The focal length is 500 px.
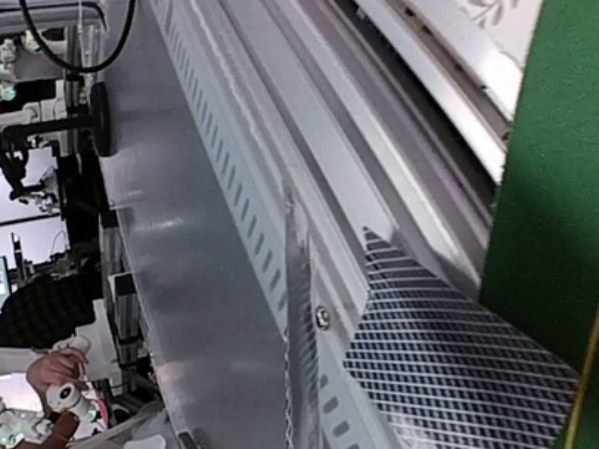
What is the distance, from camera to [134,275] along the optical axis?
63.6 cm

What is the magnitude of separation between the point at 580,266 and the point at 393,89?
8.2 cm

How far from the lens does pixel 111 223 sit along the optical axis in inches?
27.58

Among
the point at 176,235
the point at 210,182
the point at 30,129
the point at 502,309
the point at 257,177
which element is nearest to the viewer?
the point at 502,309

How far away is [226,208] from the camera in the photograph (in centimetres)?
29.0

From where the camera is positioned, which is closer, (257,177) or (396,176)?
(396,176)

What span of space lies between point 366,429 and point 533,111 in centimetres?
13.8

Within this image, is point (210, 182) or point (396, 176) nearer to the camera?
point (396, 176)

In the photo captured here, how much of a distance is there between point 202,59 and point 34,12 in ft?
1.58

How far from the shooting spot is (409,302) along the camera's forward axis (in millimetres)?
151

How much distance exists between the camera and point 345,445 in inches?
8.05

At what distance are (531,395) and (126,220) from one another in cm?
59.9

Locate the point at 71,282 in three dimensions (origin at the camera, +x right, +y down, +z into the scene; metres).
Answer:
(-1.196, 0.287, 2.445)

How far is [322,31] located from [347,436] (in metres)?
0.17

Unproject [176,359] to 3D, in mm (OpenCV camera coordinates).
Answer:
(-126, 136, 489)

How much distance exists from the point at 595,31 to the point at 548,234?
48 millimetres

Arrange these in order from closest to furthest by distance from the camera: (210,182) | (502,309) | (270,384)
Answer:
(502,309) → (270,384) → (210,182)

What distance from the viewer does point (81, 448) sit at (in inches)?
29.95

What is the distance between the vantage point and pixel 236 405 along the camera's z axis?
1.108 ft

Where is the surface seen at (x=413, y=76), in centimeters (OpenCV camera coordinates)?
(3.4, -4.5, 14.5)

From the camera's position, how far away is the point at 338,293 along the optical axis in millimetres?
194

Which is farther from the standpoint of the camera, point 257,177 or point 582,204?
point 257,177

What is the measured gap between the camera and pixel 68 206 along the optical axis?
128.40 inches
